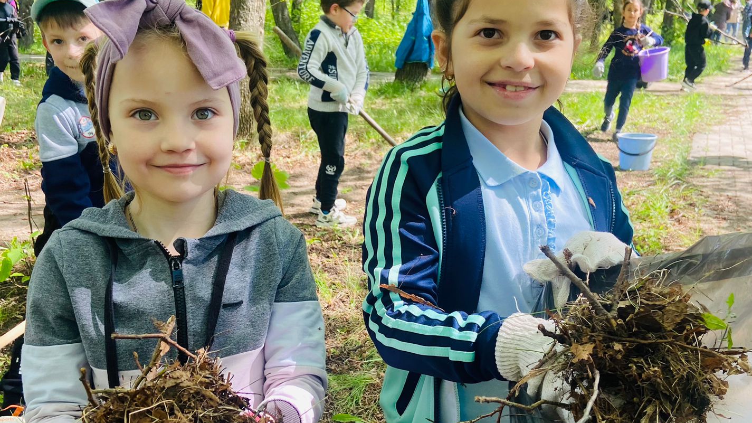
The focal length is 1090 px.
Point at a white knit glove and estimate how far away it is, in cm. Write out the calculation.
Location: (527, 355)
Opposite edges: (510, 316), (550, 400)
Span in pixels = √((550 − 510)² + (400 − 316)²) = 93 px
Real span ≈ 9.2 cm
Distance from the camera = focal length × real span ÷ span in pixels = 1090 × 9.2 ÷ 93 = 107.8 cm
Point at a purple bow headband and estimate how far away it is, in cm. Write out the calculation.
Location: (164, 15)
Opposite edges: (85, 13), (243, 62)
Span in pixels = √((243 − 85)² + (62 − 13)²) = 165 px
Real span ≈ 18.0 cm
Distance from the camera = focal length × real span ÷ span in pixels = 1090 × 18.0 ÷ 165 = 118.9 cm
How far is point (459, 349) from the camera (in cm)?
112.0
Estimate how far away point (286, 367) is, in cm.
127.5
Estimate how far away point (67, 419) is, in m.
1.16
